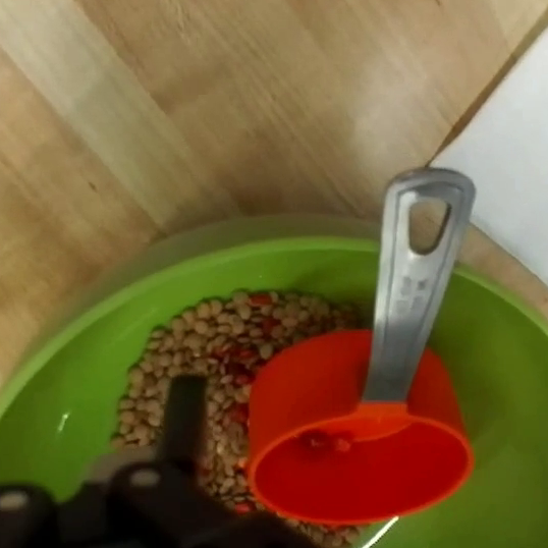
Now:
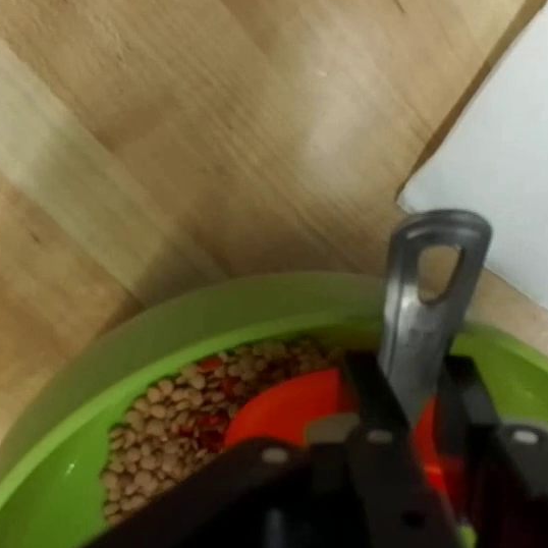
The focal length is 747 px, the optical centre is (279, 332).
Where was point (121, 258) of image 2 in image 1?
[164, 207]
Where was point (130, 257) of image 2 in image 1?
[175, 209]
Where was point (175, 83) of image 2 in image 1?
[227, 53]
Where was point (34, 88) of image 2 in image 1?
[102, 49]
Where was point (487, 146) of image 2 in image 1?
[508, 131]
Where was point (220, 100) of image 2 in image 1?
[266, 71]
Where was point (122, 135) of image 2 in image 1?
[176, 98]
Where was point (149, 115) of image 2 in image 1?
[201, 81]
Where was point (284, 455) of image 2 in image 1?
on the gripper
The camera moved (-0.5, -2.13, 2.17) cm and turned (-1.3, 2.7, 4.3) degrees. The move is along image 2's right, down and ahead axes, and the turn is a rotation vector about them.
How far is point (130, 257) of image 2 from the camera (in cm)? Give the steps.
Same point in image 1: (175, 209)
Lens distortion: small
With the camera's turn undone = (175, 209) rotated by (1.3, -2.7, -4.3) degrees = (129, 200)
Parallax in y = 200 - 257 = -57 px
Pixels from centre = 200 - 332 = -132 px
Depth = (focal length * move down - pixels from centre * move ahead) / parallax = (747 * (-2.13) - (-132) * 2.17) / (-57) = (-1591.11 - (-286.44)) / (-57) = -1304.67 / (-57) = 22.9 cm
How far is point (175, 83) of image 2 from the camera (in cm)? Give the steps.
Same point in image 1: (227, 53)
Lens distortion: small
With the camera's turn undone = (227, 53) rotated by (1.3, -2.7, -4.3) degrees = (169, 38)
Parallax in y = 38 - 83 = -45 px
Pixels from centre = 38 - 332 = -294 px
Depth = (focal length * move down - pixels from centre * move ahead) / parallax = (747 * (-2.13) - (-294) * 2.17) / (-45) = (-1591.11 - (-637.98)) / (-45) = -953.13 / (-45) = 21.2 cm
